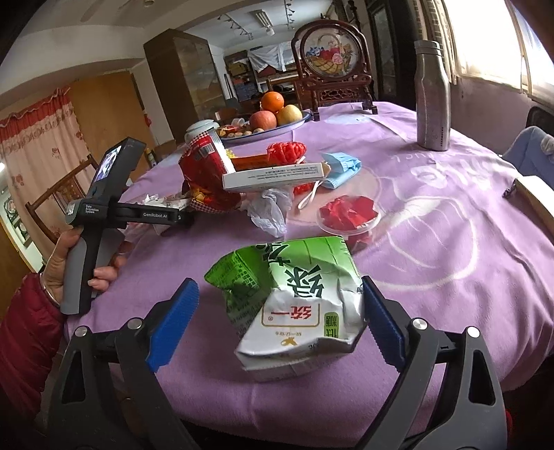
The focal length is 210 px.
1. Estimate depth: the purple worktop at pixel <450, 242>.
0.145 m
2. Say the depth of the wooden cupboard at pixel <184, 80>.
1.926 m
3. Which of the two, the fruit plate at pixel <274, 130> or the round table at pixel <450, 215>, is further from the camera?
The fruit plate
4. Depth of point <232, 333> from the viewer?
0.129 m
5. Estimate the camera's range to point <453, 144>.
0.295 m
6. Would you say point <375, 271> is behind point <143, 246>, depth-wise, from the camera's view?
Nope
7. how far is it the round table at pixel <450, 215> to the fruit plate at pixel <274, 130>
0.489 m
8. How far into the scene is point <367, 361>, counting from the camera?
0.093 m
